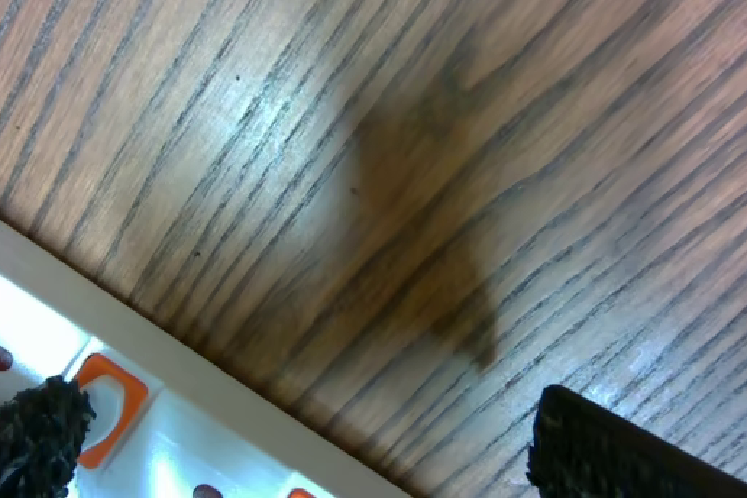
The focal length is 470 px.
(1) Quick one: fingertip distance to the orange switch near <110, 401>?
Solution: About 4.4 cm.
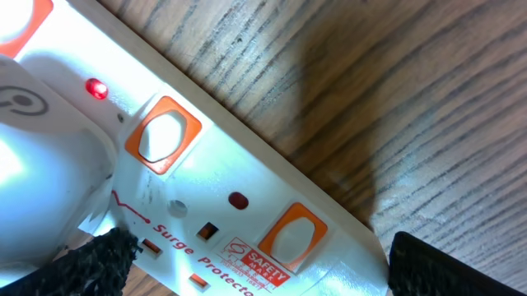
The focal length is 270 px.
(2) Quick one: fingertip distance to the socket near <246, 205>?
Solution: About 1.8 cm.
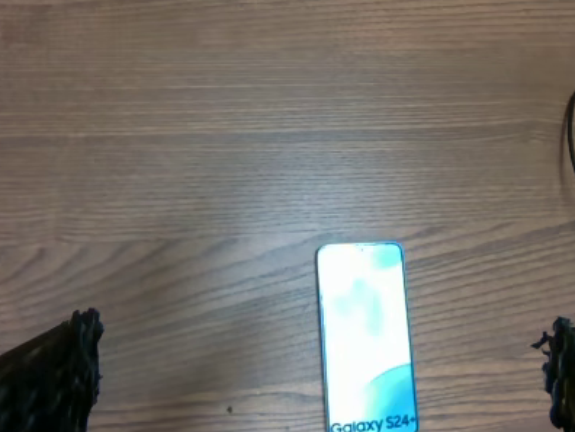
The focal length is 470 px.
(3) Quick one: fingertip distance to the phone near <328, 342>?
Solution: About 30.1 cm.
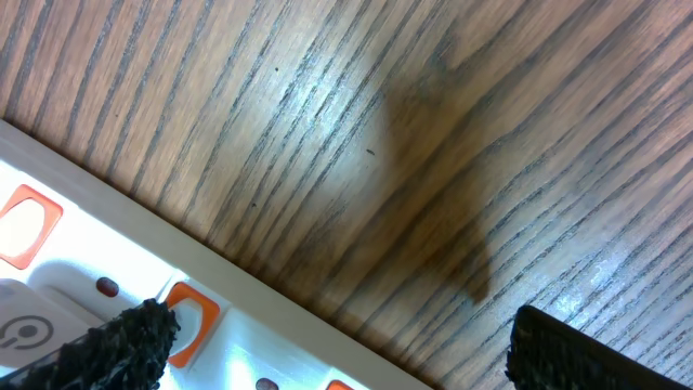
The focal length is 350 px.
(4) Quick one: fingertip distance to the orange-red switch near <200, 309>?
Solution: About 4.2 cm.
